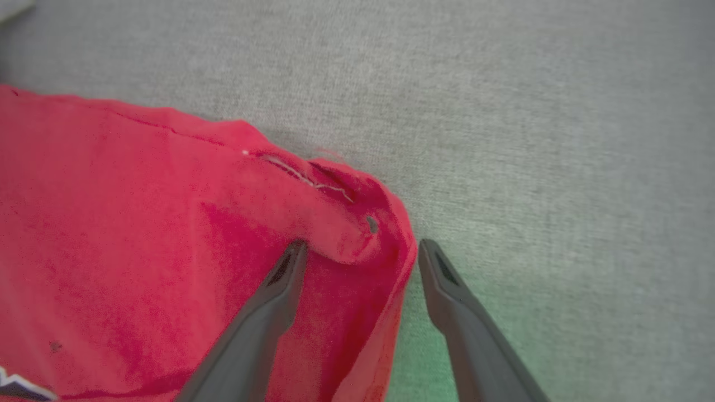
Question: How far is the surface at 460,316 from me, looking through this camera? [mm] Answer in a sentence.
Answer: Its depth is about 72 millimetres.

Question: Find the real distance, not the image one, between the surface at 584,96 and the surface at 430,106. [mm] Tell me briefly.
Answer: ~79 millimetres

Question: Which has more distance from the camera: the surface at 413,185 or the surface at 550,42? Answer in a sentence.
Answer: The surface at 550,42 is further.

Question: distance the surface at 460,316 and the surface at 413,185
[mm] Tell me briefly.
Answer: Approximately 63 millimetres.

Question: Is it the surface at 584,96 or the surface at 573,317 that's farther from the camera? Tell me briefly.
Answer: The surface at 584,96.

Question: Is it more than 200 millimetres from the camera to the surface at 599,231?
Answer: nope

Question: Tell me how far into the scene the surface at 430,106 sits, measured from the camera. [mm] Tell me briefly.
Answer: Close to 133 millimetres.

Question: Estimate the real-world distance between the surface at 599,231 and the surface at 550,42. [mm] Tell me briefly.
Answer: Approximately 103 millimetres.

